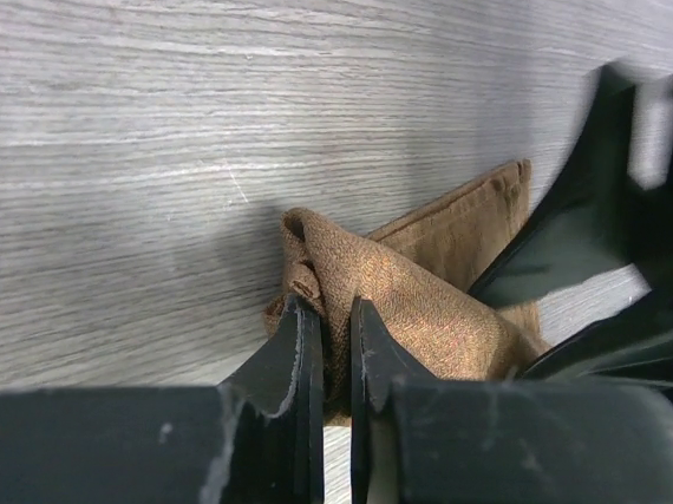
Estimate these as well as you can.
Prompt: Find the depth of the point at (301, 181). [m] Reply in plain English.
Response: Roughly 0.168 meters from the viewpoint.

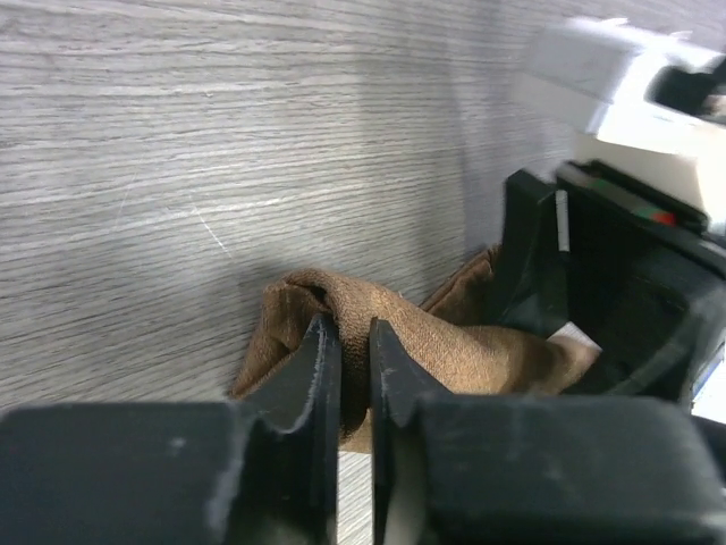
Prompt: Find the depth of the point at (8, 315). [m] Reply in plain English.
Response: Roughly 0.110 meters from the viewpoint.

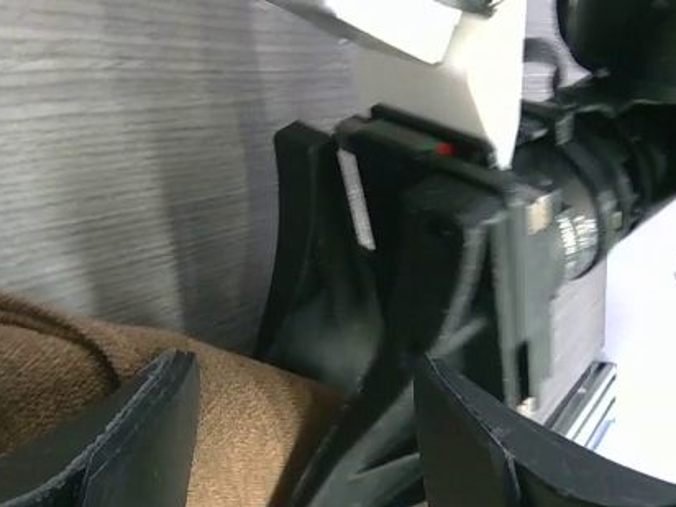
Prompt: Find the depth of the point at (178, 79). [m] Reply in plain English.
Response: Roughly 0.200 meters from the viewpoint.

